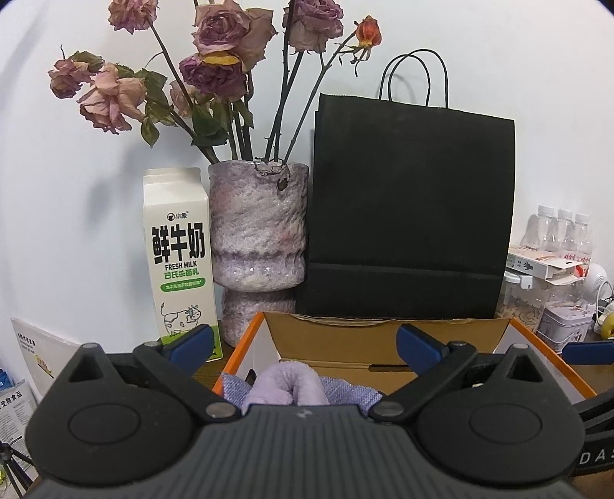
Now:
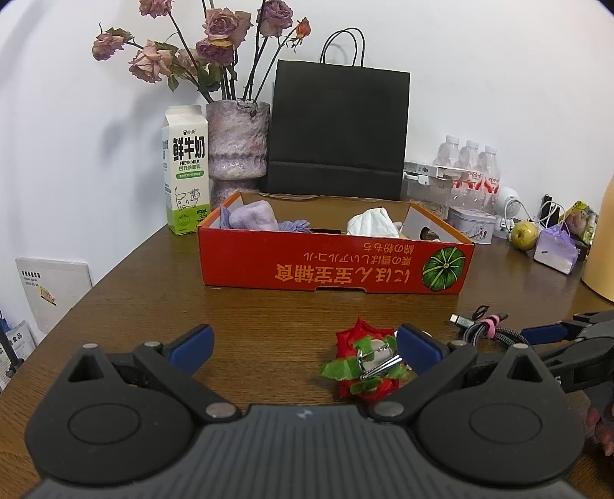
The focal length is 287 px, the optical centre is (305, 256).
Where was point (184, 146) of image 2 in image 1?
[171, 240]
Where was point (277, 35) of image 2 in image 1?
[319, 50]
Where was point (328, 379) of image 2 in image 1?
out of view
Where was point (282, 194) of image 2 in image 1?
[331, 318]
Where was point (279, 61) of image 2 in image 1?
[322, 97]
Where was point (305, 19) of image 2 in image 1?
[370, 18]
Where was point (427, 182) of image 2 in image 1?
[530, 286]
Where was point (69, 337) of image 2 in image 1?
out of view
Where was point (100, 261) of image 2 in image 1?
hidden
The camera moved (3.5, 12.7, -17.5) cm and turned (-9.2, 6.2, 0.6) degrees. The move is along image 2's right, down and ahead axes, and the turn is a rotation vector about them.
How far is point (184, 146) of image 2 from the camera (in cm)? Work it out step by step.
Same point in image 1: (171, 240)
Lens distortion: too large to triangulate
Depth ~ 42.6 cm
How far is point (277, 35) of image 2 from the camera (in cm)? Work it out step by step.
Same point in image 1: (319, 50)
Lens distortion: too large to triangulate
Depth ~ 36.4 cm
